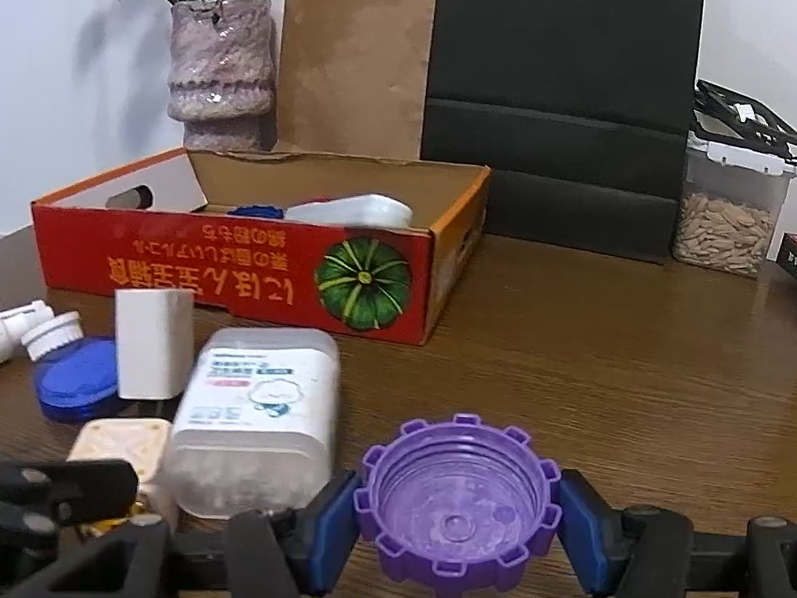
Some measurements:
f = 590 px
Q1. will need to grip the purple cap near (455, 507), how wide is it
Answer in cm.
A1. 4.5

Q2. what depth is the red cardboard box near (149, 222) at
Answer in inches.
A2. 13.4

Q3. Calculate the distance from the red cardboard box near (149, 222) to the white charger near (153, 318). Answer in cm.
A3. 13.5

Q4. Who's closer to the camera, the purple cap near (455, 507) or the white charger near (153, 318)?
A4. purple cap

